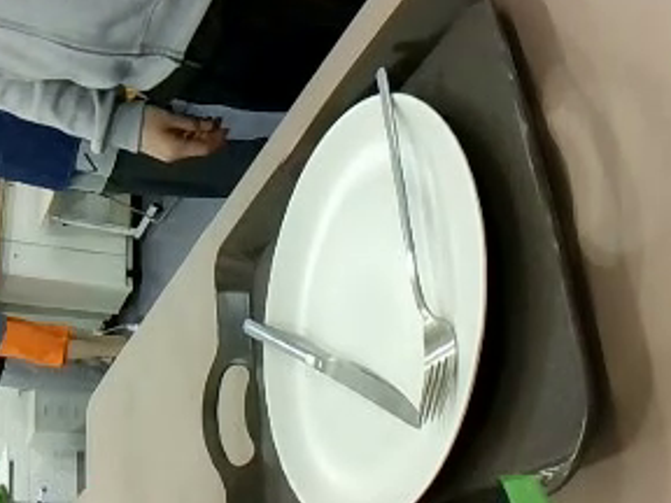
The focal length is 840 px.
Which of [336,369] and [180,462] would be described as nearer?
[336,369]

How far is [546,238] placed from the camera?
0.383m

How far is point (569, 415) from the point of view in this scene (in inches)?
13.80

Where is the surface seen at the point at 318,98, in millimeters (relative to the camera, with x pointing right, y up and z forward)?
(-13, 118, 646)

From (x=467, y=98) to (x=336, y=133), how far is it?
0.386 feet

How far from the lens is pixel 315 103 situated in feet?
2.134

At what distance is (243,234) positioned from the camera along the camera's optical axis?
686mm

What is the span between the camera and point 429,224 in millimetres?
454

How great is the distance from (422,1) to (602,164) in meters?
0.157

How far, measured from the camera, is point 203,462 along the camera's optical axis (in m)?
0.771

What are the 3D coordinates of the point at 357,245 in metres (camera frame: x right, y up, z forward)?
(0.014, 0.004, 0.527)

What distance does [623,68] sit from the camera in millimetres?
355

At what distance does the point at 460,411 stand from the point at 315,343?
182mm

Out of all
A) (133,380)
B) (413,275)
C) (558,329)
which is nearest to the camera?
(558,329)

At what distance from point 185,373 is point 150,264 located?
3894mm

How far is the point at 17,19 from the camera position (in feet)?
2.448

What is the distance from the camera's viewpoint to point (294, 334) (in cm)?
57.5

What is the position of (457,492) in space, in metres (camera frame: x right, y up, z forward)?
(0.063, -0.121, 0.414)

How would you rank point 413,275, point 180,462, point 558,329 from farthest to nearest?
point 180,462 → point 413,275 → point 558,329

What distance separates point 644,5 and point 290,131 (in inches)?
15.12

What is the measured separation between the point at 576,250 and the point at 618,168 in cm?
4.2

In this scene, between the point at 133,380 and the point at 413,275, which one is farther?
the point at 133,380

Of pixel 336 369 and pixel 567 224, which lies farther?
pixel 336 369
